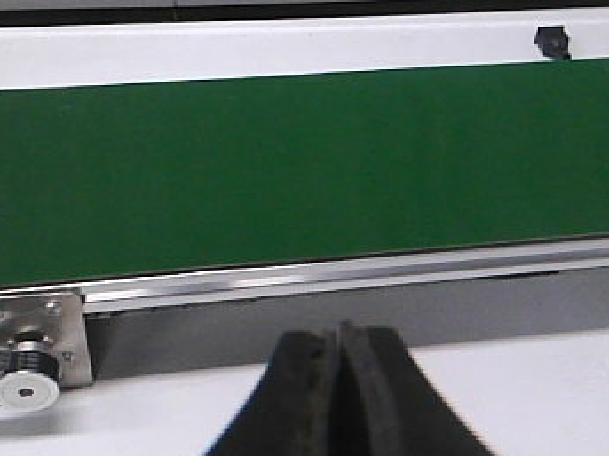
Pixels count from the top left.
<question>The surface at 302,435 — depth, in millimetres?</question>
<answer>91 mm</answer>
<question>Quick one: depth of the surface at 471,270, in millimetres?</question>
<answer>416 mm</answer>
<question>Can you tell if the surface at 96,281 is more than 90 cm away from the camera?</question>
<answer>no</answer>
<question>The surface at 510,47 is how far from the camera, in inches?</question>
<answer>26.1 in</answer>
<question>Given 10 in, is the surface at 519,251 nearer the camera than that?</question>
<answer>no</answer>
